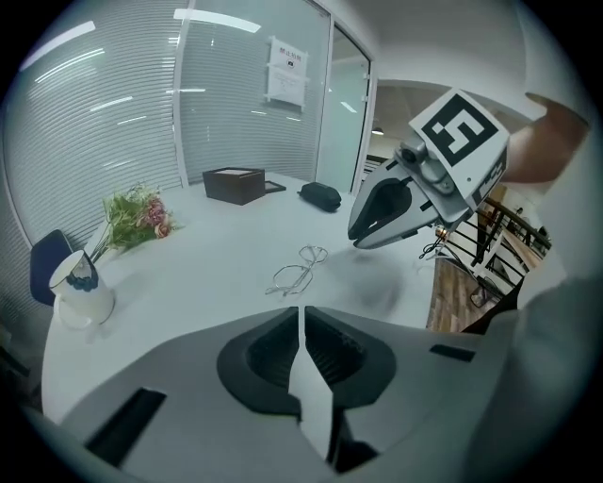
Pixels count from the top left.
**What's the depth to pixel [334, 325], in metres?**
Its depth is about 0.072 m.

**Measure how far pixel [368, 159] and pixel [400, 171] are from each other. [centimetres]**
I'd say 246.3 cm.

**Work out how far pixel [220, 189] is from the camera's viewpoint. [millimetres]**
Maybe 428 mm.

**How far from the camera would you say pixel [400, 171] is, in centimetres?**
13.7 cm from the camera.

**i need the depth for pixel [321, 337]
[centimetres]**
Somewhere near 7.8 cm.

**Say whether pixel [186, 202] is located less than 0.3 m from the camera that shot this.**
no

